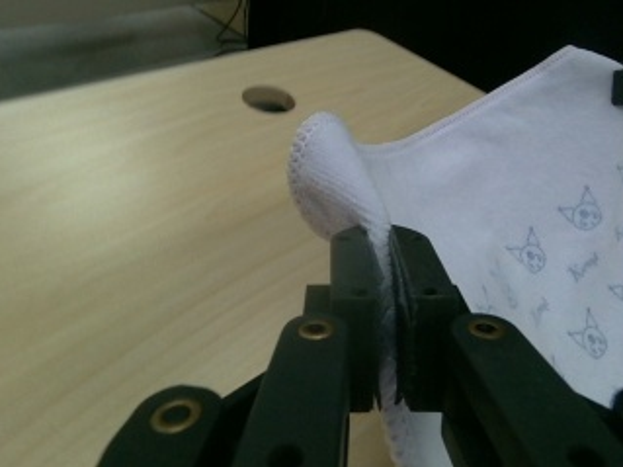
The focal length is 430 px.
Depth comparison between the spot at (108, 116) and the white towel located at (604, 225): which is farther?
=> The spot at (108, 116)
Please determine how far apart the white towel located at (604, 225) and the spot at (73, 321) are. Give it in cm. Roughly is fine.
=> 30 cm
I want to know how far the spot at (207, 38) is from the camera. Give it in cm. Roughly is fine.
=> 186 cm
